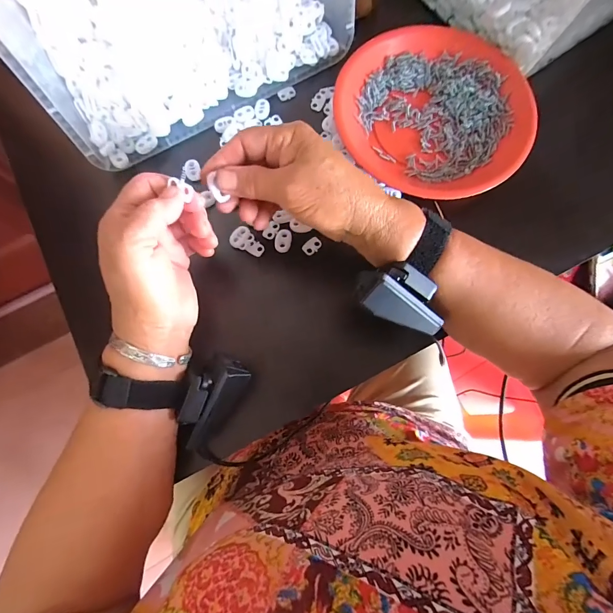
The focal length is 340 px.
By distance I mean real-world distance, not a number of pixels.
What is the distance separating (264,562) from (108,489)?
11.9 cm

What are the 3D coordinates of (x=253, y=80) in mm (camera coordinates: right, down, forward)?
(-55, -234, 356)

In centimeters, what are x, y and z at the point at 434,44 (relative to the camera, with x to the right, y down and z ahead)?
(13.5, -27.8, 36.6)

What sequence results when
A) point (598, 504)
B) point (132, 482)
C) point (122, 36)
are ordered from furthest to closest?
point (122, 36)
point (132, 482)
point (598, 504)

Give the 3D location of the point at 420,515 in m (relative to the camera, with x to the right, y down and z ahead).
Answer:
(0.067, 0.123, 0.203)

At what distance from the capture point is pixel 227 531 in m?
0.246

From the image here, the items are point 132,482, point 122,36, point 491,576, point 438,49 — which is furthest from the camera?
point 438,49

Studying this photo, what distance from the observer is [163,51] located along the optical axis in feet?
1.113

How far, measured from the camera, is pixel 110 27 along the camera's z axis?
326mm

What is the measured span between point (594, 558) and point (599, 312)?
6.50 inches

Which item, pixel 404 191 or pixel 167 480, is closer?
pixel 167 480

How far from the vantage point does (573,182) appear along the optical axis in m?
0.445

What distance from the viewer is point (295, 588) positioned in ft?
0.615

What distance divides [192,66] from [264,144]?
179 millimetres

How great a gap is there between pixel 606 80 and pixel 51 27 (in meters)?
0.554

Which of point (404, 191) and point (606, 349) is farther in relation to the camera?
point (404, 191)

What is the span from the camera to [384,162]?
348 mm

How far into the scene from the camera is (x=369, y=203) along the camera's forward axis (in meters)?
0.240

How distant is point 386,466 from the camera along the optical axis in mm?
254

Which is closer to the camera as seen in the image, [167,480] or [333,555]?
[333,555]

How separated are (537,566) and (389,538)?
0.238 ft

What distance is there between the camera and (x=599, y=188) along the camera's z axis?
0.429 m

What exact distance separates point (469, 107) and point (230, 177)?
269 mm
